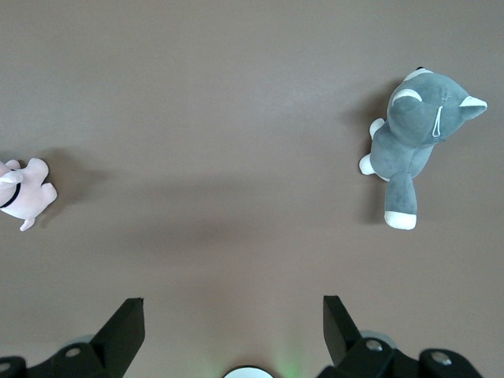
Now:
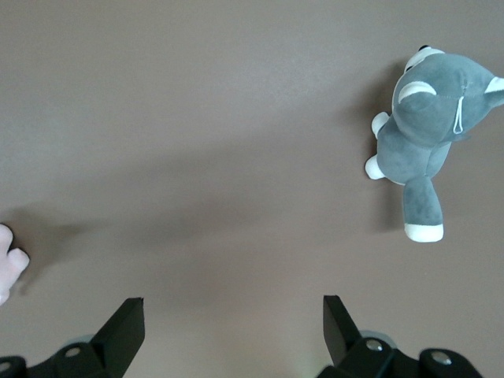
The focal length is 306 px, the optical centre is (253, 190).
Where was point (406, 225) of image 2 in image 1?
[386, 212]
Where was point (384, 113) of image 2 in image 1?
[381, 119]
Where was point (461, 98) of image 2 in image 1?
[441, 107]
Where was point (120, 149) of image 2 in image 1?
[155, 112]
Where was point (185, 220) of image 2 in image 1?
[198, 183]
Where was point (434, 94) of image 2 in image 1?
[420, 100]
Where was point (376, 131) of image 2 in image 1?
[372, 133]
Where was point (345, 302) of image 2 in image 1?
[324, 282]
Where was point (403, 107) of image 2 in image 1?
[395, 108]
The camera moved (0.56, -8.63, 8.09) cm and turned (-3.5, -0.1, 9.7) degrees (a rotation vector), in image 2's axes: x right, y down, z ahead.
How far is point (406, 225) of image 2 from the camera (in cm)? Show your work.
Match in image 1: (386, 212)
Lens distortion: small
Corrected for the turn = (386, 212) rotated by (3.5, 0.1, -9.7) degrees = (387, 171)
Disparity in y = 171 - 225 = -54 px
Pixels from centre = 171 - 190 = -19 px
Depth = (focal length × move down - pixels from centre × move ahead) / disparity = (306 × (-8.63) - (-19) × 8.09) / (-54) = (-2640.78 - (-153.71)) / (-54) = -2487.07 / (-54) = 46.1 cm
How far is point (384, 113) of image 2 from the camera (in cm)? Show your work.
Match in image 1: (381, 119)
Lens distortion: small
Corrected for the turn = (381, 119) rotated by (3.5, 0.1, -9.7) degrees = (368, 78)
Disparity in y = 78 - 113 = -35 px
Pixels from centre = 78 - 190 = -112 px
Depth = (focal length × move down - pixels from centre × move ahead) / disparity = (306 × (-8.63) - (-112) × 8.09) / (-35) = (-2640.78 - (-906.08)) / (-35) = -1734.7 / (-35) = 49.6 cm
